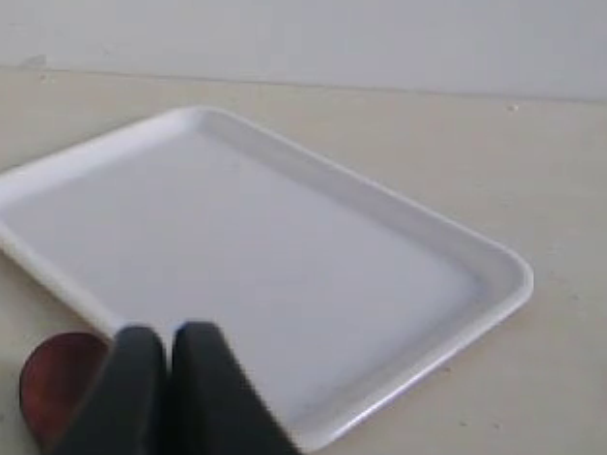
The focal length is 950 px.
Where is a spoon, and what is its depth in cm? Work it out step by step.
Location: (58, 372)
Edges: (27, 428), (81, 332)
Apparent size = sqrt((81 - 27)^2 + (428 - 332)^2) = 110 px
Physical size ≈ 4.6 cm
Depth = focal length * physical size / apparent size = 950 * 4.6 / 110 = 39.7 cm
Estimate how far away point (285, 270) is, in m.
0.488
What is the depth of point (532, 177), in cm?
57.3
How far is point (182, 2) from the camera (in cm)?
67.6
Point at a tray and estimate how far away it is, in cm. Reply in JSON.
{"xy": [188, 215], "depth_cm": 53.1}
